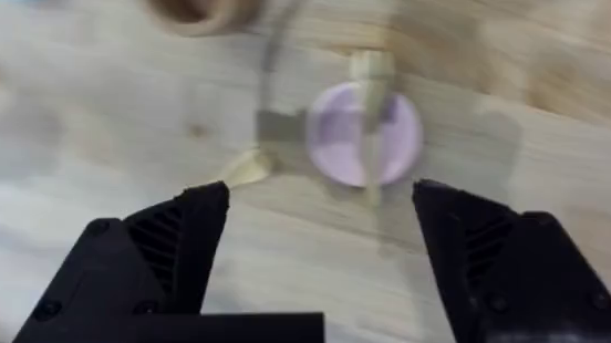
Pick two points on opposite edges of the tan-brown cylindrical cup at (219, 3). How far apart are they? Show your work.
True size ~ 7.1 cm
Opposite edges: (148, 3), (259, 3)
Size in pixels = 259 - 148 = 111 px
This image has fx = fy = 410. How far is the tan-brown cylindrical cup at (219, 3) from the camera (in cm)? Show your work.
Distance = focal length * true size / size in pixels = 410 * 7.1 / 111 = 26.2 cm
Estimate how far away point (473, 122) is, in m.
0.294
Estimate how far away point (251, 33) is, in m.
0.288
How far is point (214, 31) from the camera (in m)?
0.241
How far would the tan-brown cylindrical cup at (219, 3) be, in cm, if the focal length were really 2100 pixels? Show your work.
Distance = focal length * true size / size in pixels = 2100 * 7.1 / 111 = 134.3 cm
